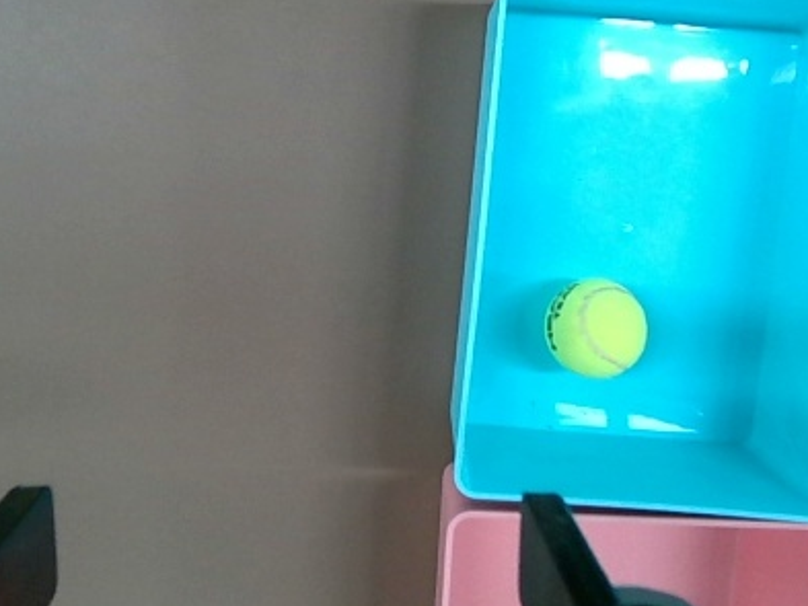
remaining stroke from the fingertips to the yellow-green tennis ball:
33.8 centimetres.
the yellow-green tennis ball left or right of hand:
Right.
